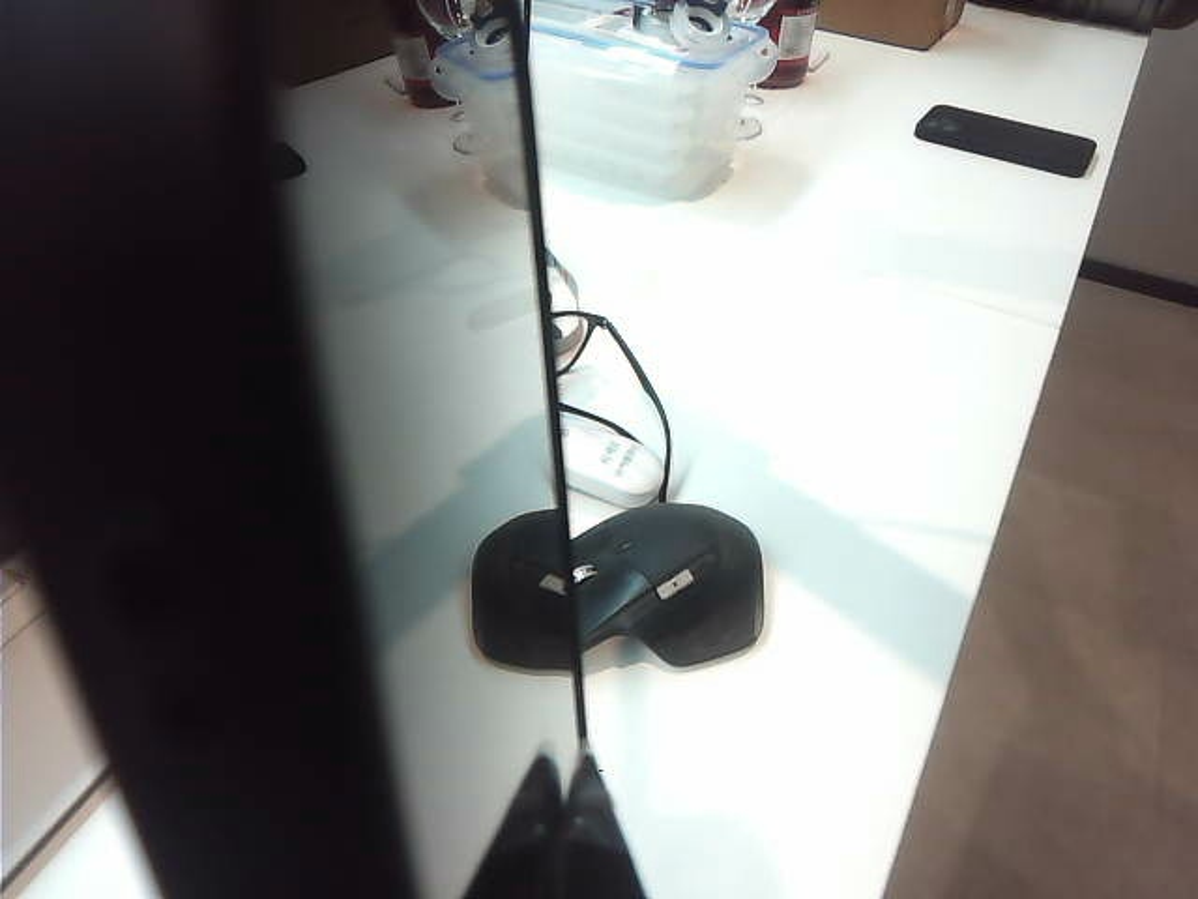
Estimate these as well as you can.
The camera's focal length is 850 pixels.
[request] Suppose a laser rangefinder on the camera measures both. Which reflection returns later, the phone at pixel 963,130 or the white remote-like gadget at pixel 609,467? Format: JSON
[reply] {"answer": "the phone"}
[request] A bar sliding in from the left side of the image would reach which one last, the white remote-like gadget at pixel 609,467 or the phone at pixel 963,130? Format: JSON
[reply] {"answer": "the phone"}
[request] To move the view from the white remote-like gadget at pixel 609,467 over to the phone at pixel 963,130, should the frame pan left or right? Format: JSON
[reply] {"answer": "right"}
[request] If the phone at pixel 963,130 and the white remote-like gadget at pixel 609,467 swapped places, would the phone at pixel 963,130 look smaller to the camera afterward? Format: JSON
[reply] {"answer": "no"}
